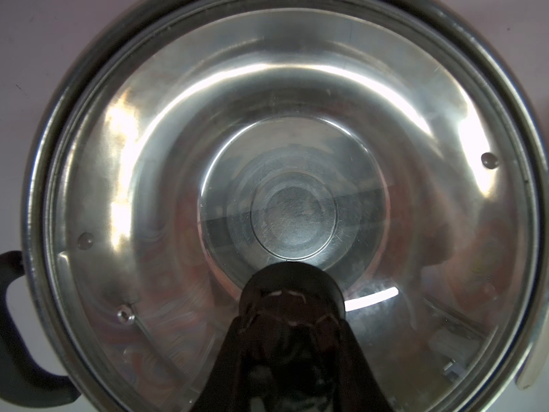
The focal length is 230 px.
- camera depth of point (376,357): 18.3 cm
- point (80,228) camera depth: 14.1 cm
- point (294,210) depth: 23.2 cm
